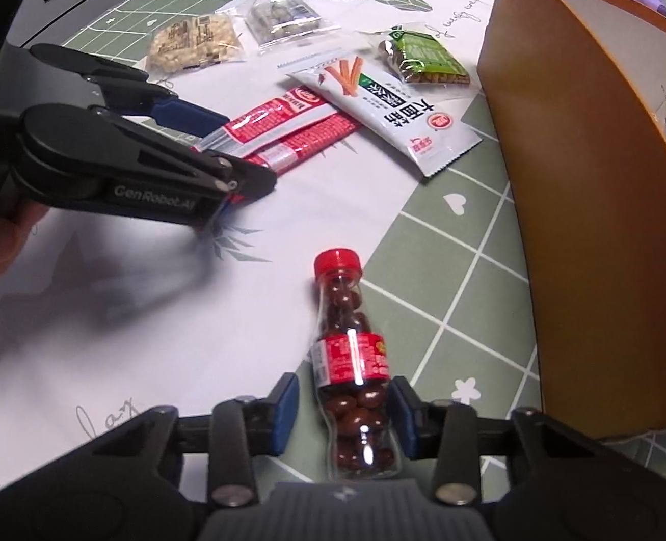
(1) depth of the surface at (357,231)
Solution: about 20.2 cm
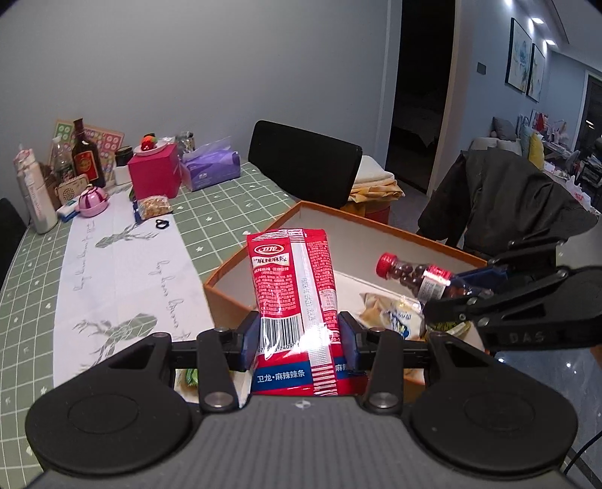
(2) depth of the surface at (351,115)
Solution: about 120.8 cm
